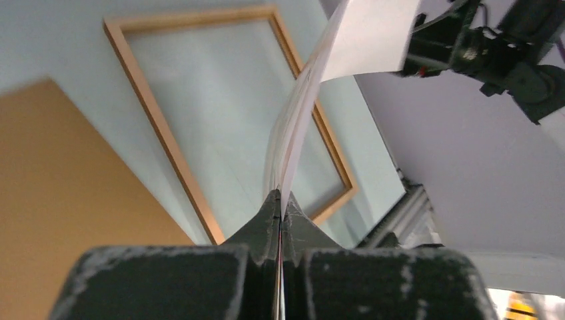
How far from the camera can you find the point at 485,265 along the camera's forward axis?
27.65 inches

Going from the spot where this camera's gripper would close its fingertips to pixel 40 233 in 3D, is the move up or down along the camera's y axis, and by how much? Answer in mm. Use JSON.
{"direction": "down", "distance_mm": 64}

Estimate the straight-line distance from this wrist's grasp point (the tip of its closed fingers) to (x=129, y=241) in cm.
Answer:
31.7

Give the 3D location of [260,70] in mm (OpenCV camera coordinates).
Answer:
(-48, -178, 567)

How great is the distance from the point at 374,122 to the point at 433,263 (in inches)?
30.19

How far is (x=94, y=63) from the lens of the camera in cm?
39.5

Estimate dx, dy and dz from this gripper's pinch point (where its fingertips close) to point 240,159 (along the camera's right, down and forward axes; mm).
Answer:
(-75, -22, 350)

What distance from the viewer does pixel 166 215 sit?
409 mm

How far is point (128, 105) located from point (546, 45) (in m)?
0.576

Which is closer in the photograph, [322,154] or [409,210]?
[322,154]

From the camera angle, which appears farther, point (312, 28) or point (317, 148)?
point (312, 28)

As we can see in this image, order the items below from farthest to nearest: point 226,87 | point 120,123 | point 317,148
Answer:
point 317,148 > point 226,87 > point 120,123

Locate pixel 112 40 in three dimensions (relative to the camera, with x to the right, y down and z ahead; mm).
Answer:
(-248, -172, 408)

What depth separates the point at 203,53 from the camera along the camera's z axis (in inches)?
19.63

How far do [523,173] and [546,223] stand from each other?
0.129 meters

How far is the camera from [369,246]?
0.648 metres

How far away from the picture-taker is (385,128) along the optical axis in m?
0.826

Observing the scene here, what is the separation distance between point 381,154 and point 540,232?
0.402 meters

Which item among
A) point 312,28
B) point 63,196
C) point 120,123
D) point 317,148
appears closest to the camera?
point 63,196

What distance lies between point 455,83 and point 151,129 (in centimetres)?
65.0

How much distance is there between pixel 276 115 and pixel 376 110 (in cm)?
38.1

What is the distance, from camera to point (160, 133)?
16.48 inches

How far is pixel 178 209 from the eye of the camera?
0.421 m

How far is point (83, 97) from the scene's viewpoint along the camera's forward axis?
1.242ft

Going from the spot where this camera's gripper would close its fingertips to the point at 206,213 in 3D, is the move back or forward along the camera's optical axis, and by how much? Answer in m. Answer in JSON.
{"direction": "forward", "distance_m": 0.283}

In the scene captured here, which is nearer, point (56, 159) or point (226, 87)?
point (56, 159)

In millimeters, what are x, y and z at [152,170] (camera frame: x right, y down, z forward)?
(-190, 14, 411)
